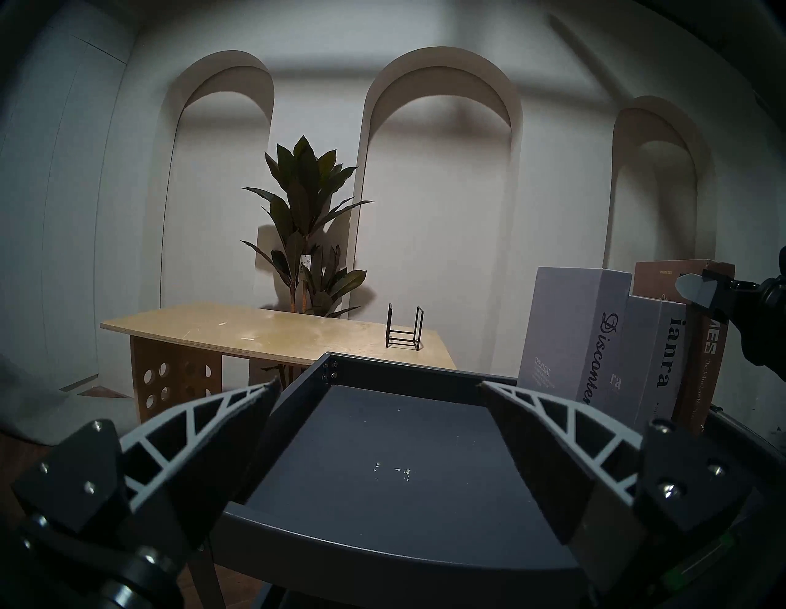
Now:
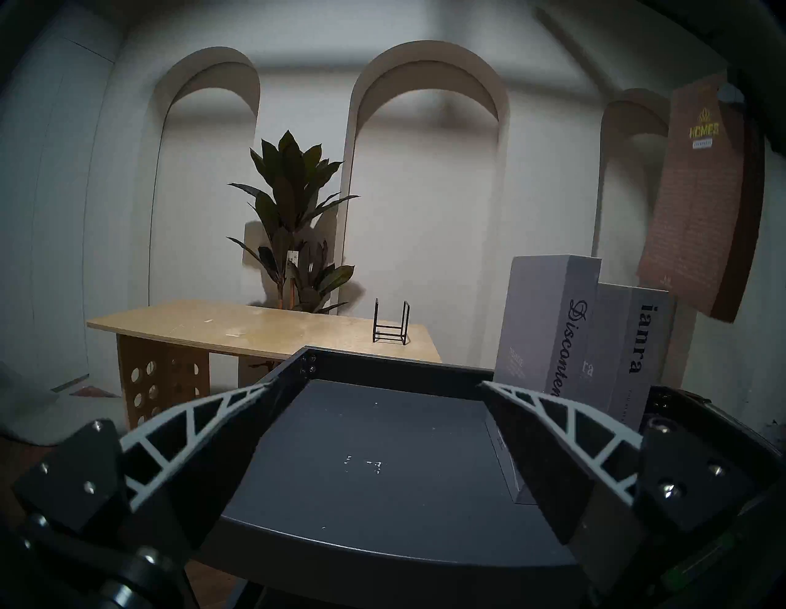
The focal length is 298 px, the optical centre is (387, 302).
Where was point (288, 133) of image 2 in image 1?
[303, 138]
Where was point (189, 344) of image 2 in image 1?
[203, 346]
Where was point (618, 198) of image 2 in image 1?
[630, 206]
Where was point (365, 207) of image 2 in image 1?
[377, 212]
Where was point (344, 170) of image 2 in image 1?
[357, 175]
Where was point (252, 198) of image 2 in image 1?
[266, 202]
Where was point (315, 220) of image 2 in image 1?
[328, 225]
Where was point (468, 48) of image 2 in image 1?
[482, 54]
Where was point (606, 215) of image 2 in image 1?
[618, 222]
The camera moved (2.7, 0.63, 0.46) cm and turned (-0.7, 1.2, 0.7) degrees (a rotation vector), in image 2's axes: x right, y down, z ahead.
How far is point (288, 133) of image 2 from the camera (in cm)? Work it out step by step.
Match in image 1: (303, 138)
Lens distortion: too large to triangulate
Depth ≈ 113.1 cm
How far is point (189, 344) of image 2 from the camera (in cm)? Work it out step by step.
Match in image 1: (203, 346)
Lens distortion: too large to triangulate
Depth ≈ 84.3 cm
